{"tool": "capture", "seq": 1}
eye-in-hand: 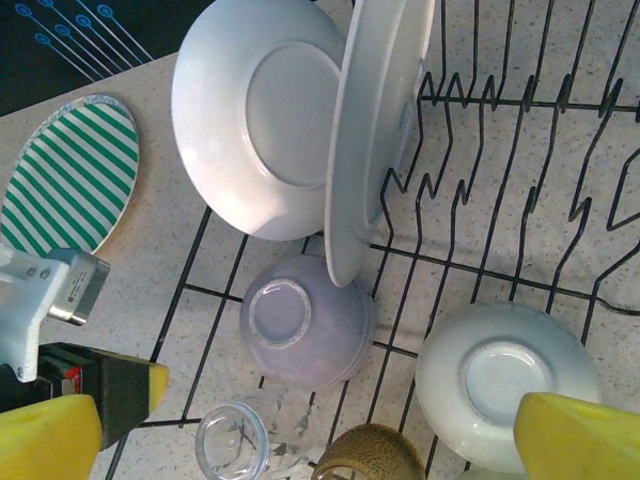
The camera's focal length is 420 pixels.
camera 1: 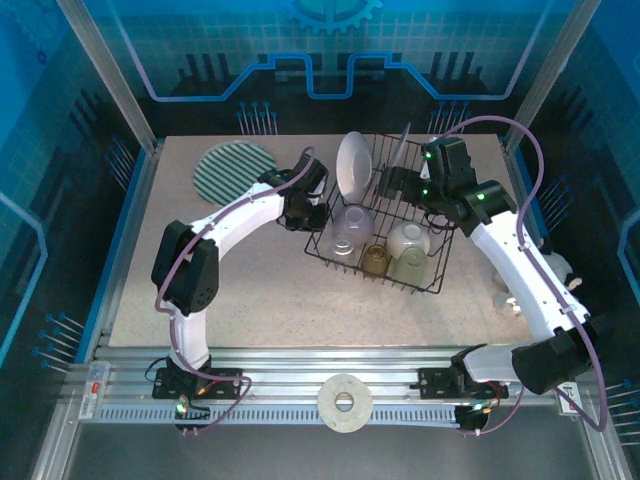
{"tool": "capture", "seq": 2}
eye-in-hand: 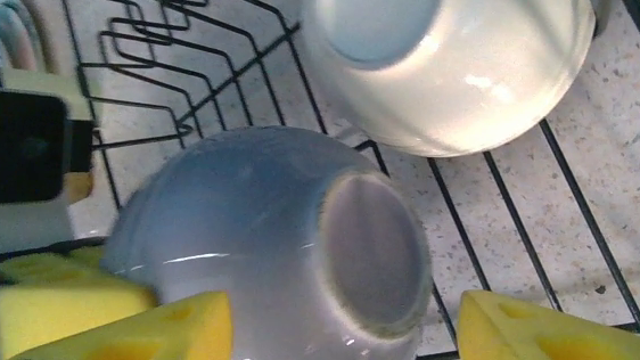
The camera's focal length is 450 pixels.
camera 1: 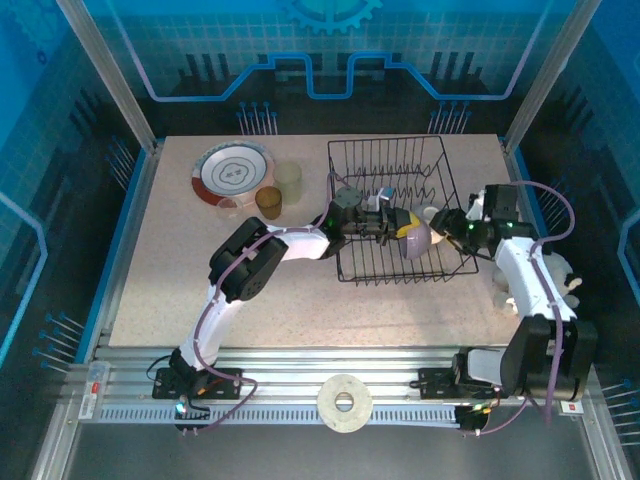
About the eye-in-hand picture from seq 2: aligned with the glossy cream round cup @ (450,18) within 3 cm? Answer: no
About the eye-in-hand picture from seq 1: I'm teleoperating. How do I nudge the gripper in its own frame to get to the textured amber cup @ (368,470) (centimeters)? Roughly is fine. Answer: 4 cm to the right; 15 cm down; 10 cm forward
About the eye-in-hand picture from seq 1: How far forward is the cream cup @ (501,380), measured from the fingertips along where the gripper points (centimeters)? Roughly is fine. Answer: 12 cm
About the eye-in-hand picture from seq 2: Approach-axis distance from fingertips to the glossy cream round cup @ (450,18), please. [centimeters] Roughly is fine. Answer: 7 cm
